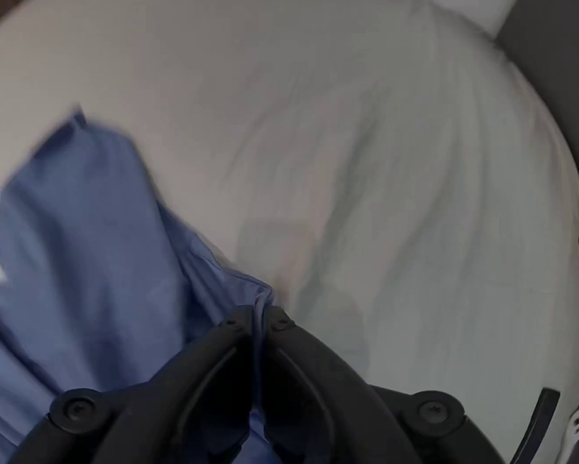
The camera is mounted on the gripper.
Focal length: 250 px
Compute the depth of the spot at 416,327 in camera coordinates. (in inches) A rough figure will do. Around 7 inches.
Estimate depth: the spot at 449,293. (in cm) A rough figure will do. Around 18 centimeters.
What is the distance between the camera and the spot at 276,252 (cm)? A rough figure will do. Around 17 centimeters.
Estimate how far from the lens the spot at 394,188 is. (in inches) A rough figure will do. Around 8 inches.
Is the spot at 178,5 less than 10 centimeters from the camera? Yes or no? No.
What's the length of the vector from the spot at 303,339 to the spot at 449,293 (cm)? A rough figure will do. Around 16 centimeters.
